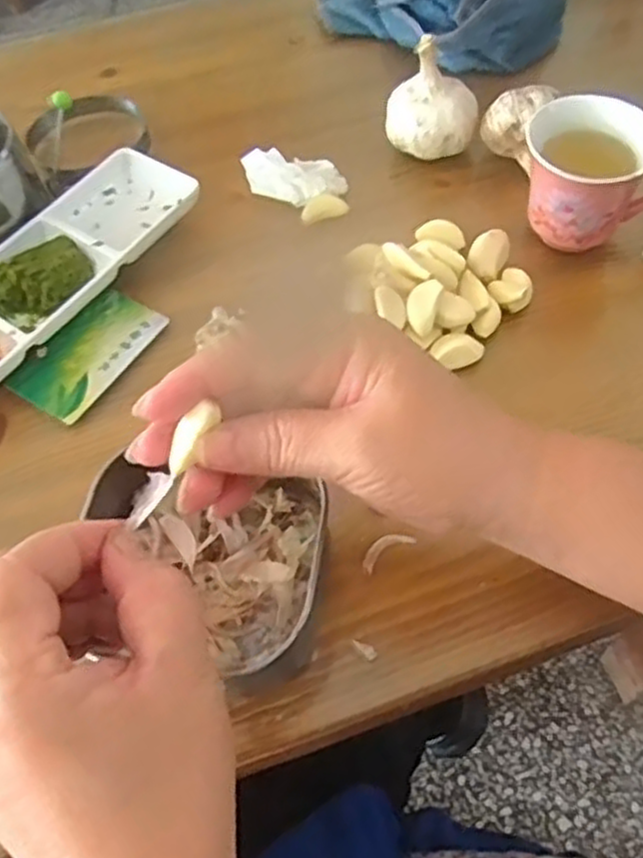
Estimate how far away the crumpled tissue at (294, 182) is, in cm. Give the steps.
Endpoints: (241, 165), (348, 189)
Physical size ≈ 7.2 cm
Apparent size = √((348 − 241)² + (189 − 165)²) = 110 px
Focal length ≈ 740 px
Depth = focal length × physical size ÷ apparent size = 740 × 7.2 ÷ 110 = 48.4 cm
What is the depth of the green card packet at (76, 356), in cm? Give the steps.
Endpoints: (136, 301), (35, 408)
Physical size ≈ 8.6 cm
Apparent size = √((136 − 35)² + (408 − 301)²) = 147 px
Depth = focal length × physical size ÷ apparent size = 740 × 8.6 ÷ 147 = 43.3 cm
